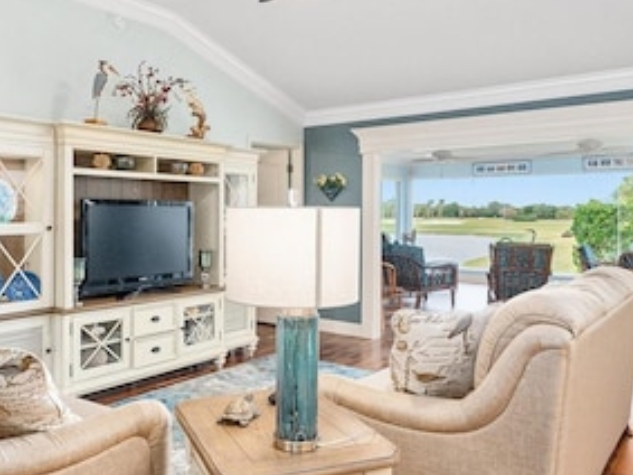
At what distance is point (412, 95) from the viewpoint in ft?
18.8

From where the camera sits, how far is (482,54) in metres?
4.74

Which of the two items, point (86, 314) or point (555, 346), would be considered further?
point (86, 314)

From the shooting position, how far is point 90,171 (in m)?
3.84

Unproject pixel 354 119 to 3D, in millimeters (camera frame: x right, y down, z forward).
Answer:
(381, -1255, 6237)

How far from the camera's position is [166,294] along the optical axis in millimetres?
4439

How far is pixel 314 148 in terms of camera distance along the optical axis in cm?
653

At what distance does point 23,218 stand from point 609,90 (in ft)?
14.9

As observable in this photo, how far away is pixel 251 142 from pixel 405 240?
19.7ft

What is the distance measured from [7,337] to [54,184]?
0.98 metres

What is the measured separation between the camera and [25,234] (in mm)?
3582

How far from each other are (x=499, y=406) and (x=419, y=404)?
31 cm

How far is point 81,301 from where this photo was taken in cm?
392

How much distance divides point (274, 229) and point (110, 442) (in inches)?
34.6

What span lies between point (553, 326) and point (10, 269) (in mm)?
3164

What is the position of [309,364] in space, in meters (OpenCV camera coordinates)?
(-0.03, 0.35, 1.70)

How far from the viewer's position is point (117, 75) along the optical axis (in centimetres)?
422

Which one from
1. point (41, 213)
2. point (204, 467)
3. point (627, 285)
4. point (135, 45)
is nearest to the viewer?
point (204, 467)

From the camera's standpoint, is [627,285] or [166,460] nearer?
[166,460]

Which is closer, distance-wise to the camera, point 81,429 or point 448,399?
point 81,429

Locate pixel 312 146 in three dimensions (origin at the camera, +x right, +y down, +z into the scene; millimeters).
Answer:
(-72, -1020, 6541)

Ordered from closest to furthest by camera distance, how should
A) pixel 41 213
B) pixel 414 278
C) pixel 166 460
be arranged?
pixel 166 460, pixel 41 213, pixel 414 278

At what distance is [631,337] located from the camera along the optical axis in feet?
10.6
